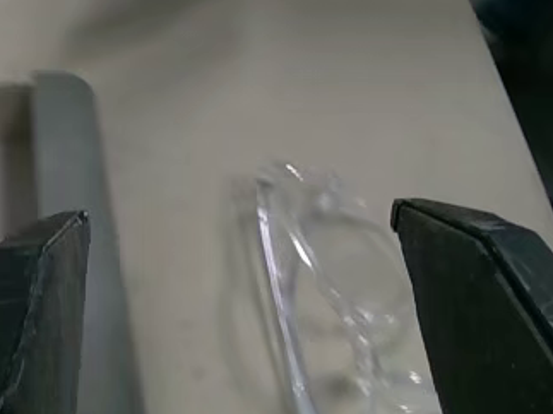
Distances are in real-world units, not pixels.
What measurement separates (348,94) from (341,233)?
5.6 centimetres

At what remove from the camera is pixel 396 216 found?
0.373ft

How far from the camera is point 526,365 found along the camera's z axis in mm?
73

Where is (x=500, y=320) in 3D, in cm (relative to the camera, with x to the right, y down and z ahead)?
(2.3, 1.2, 7.7)

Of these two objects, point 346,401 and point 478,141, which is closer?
point 346,401

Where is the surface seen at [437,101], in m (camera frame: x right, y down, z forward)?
(0.054, -0.037, 0.242)

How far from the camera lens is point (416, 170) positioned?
225 millimetres

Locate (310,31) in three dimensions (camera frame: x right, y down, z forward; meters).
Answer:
(0.012, -0.065, 0.252)

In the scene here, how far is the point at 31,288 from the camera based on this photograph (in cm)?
7.1

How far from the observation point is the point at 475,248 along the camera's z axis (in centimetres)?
8.3

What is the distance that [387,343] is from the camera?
0.192 metres

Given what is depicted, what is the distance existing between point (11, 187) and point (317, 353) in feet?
0.336

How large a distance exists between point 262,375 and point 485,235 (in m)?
0.111

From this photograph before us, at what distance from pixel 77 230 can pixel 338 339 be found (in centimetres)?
10.5

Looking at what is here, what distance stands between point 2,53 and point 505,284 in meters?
0.206

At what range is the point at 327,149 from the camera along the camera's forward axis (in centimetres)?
22.5

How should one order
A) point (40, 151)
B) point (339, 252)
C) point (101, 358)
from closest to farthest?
point (101, 358) → point (40, 151) → point (339, 252)

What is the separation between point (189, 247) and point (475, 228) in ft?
0.409

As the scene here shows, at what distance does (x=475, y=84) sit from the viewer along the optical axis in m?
0.248

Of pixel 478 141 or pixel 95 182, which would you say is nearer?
pixel 95 182

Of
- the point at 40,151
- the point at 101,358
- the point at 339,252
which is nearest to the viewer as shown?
the point at 101,358

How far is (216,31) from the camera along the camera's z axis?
24.7cm
